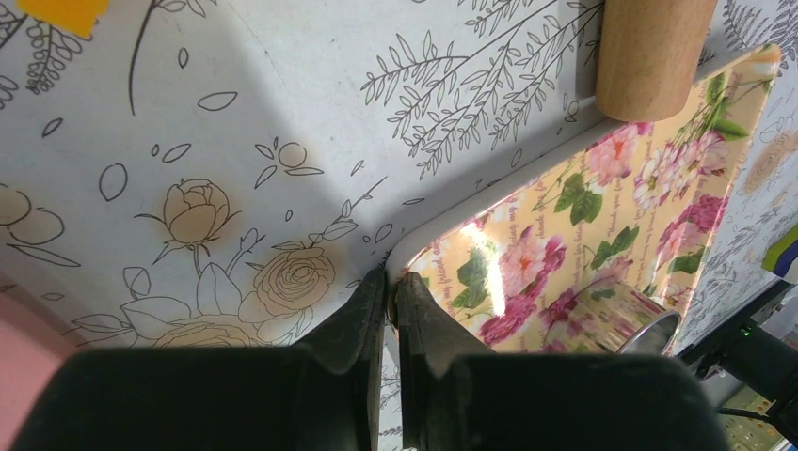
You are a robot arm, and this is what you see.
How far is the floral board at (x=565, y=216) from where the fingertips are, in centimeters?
8.6
